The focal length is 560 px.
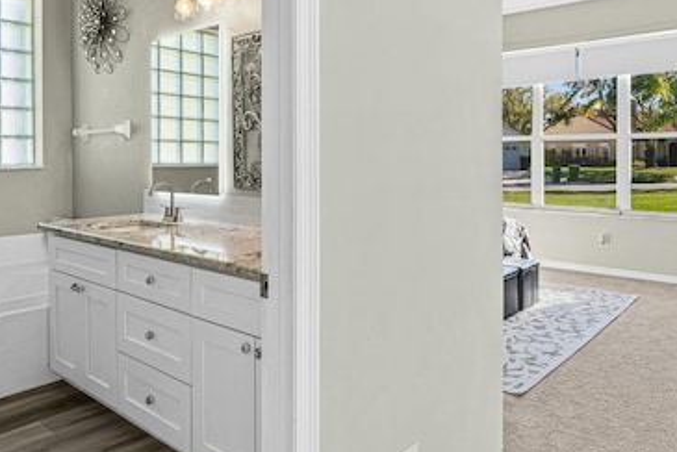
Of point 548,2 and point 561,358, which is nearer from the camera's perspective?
point 561,358

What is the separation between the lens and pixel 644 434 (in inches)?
89.6

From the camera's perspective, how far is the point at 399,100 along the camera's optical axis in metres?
1.47

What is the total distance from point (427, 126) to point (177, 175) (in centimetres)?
224

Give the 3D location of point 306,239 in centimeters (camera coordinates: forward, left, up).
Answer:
(125, 6, -3)

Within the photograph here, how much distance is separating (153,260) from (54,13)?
290 cm

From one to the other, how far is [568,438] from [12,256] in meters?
3.65

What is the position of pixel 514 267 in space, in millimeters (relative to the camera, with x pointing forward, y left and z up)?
(3966, -1287, -303)

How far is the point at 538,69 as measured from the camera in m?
5.62

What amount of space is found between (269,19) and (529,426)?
203cm

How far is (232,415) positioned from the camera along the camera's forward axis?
1.97 m

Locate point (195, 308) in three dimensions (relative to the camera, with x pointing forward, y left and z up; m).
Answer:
(2.11, 0.48, -0.28)

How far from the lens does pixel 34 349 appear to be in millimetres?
3216

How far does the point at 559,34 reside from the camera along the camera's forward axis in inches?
210

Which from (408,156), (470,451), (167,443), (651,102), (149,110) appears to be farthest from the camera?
(651,102)

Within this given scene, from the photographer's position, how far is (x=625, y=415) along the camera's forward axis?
244 centimetres

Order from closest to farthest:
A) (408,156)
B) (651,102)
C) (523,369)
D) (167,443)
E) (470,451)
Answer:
1. (408,156)
2. (470,451)
3. (167,443)
4. (523,369)
5. (651,102)

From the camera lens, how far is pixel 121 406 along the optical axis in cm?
262

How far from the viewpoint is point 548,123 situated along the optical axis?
5784 mm

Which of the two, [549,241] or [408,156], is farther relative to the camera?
[549,241]

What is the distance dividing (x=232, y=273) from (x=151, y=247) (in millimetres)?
553

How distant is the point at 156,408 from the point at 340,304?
1343 mm

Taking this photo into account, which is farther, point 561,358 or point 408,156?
point 561,358
